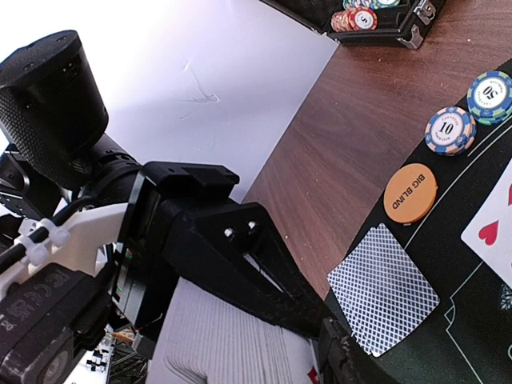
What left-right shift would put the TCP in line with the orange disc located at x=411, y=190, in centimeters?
11.2 centimeters right.
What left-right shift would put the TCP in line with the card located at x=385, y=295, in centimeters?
8.8 centimeters right.
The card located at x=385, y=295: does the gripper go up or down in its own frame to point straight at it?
Down.
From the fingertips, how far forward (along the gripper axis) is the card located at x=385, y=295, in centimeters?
6.3 centimeters.
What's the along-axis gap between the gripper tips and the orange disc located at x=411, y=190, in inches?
4.2 inches.
